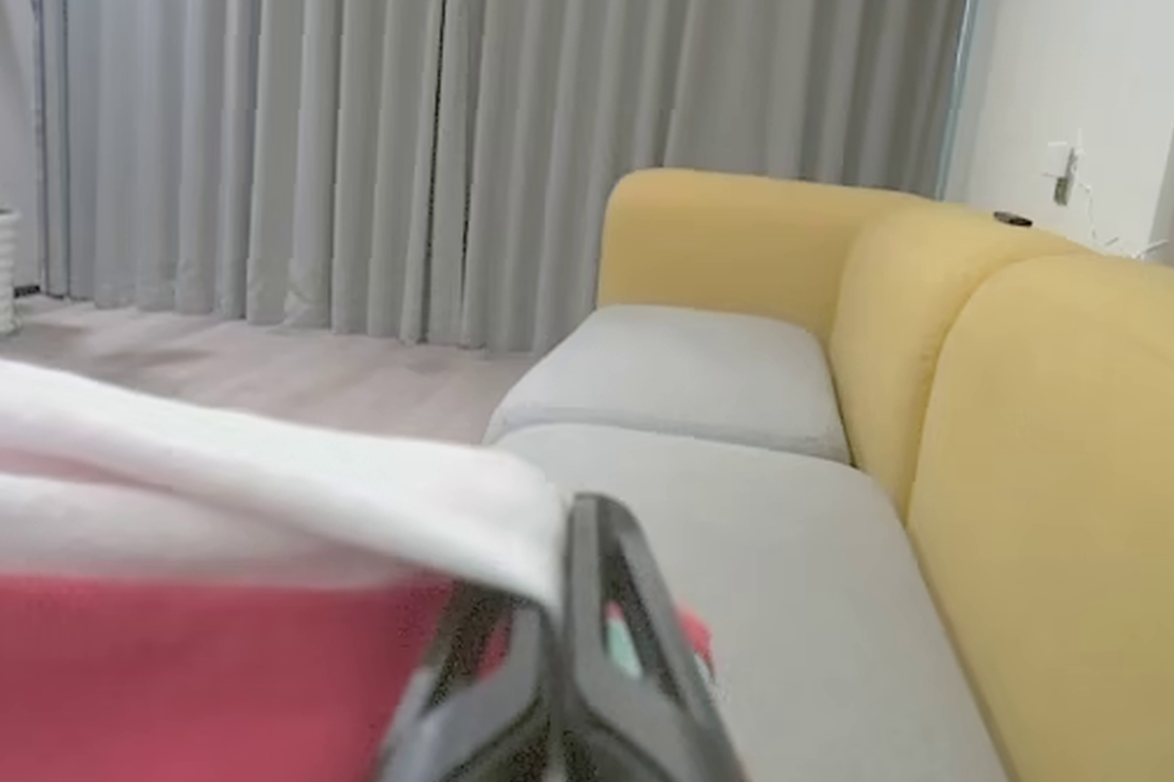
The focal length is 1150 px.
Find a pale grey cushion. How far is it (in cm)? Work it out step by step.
Pixel: (665, 371)
Opposite edges: (531, 371), (833, 389)
Span in the image = sqrt((833 - 531)^2 + (389 - 371)^2) = 303 px
Real span ≈ 54.8 cm
Depth = focal length * real span / span in the image = 1150 * 54.8 / 303 = 208.0 cm
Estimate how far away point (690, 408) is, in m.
1.874
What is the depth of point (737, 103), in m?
3.595
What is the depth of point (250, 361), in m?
3.411
